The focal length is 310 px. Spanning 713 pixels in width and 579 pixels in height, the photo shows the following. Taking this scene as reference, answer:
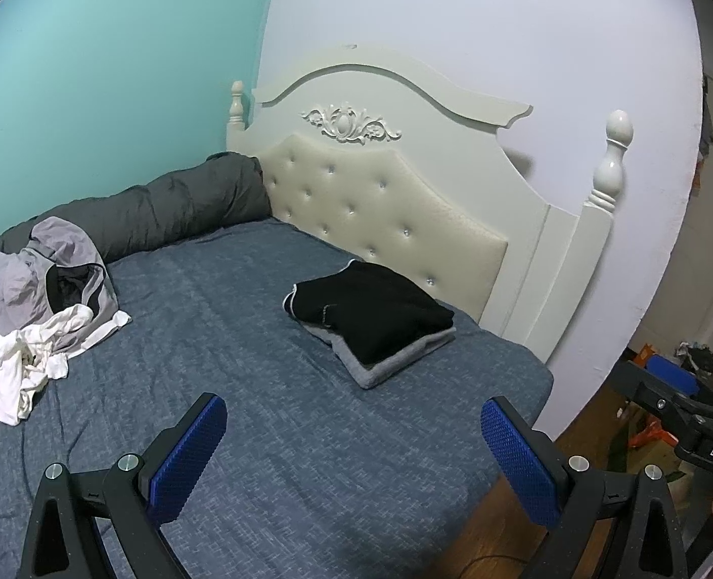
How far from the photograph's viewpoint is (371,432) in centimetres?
44.1

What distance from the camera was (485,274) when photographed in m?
0.664

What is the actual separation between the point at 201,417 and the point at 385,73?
82.5 centimetres

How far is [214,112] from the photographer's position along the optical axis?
3.534 ft

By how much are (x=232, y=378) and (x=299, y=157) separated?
721 mm

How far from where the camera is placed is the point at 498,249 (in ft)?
2.062

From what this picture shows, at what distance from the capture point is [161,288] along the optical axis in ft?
2.309

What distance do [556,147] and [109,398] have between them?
1026mm

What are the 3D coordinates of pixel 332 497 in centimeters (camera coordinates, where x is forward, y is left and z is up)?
(34.4, 3.1, -27.0)

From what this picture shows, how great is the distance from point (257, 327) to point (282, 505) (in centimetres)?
38.5

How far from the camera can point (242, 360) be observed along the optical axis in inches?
21.62

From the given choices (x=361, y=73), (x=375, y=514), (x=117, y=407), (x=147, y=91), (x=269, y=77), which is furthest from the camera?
(x=269, y=77)

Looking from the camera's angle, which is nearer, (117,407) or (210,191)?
(117,407)

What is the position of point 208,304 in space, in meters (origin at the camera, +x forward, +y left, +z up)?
(0.678, 0.347, -0.033)

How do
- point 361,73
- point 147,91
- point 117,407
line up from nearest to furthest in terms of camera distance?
point 117,407, point 361,73, point 147,91

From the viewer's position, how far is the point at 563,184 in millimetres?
565

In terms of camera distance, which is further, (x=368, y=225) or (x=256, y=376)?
(x=368, y=225)

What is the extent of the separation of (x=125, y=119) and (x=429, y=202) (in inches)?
44.31

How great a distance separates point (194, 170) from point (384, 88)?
2.270ft

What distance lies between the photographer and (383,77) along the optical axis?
66.2 centimetres

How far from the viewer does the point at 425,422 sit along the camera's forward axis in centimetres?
45.9

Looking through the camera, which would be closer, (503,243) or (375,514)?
(375,514)

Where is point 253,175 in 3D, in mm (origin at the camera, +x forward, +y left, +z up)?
(1012, 360, 405)
